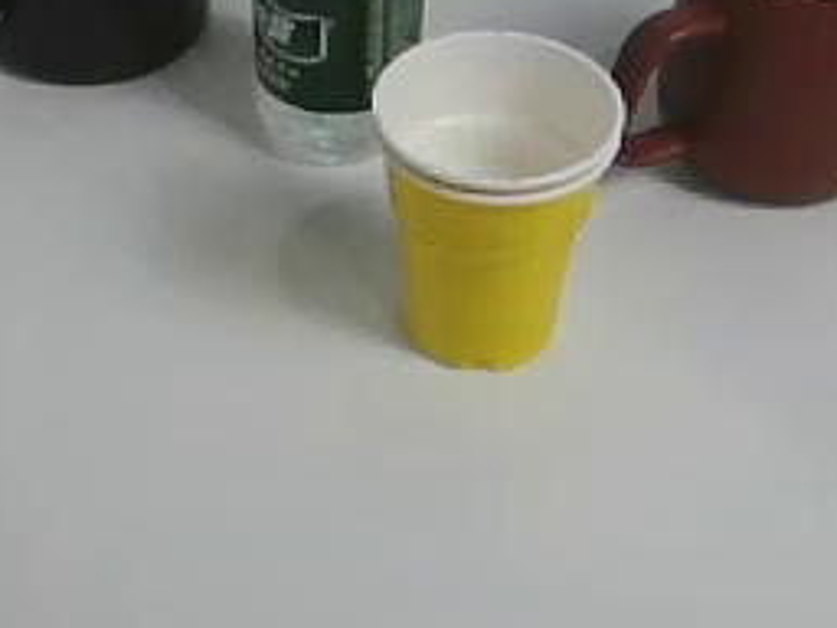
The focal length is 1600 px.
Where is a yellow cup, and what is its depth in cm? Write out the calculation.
Pixel: (488, 201)
Edges: (488, 32), (534, 359)
Apparent span = √((534 - 488)² + (359 - 32)²) = 330 px
Physical span ≈ 9.8 cm
Distance from the camera = focal length × physical span / apparent span = 1600 × 9.8 / 330 = 47.5 cm
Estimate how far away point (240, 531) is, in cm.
44.5
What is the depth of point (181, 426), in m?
0.472
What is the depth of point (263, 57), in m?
0.542
